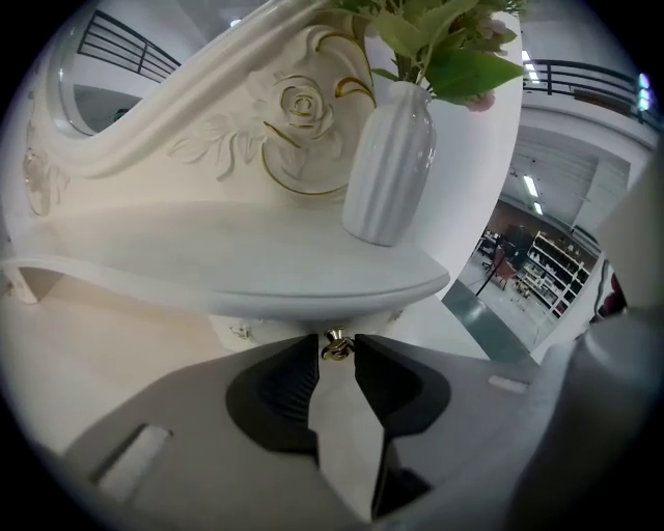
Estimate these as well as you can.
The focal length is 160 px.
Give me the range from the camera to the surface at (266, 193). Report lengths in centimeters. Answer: 14.3 cm
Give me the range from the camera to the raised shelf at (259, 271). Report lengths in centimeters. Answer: 6.9 cm
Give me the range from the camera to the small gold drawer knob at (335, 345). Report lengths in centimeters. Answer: 9.7 cm
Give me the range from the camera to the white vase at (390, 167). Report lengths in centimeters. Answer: 9.2 cm
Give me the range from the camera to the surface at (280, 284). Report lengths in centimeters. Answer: 6.6 cm
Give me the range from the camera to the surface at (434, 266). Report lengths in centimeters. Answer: 11.5 cm
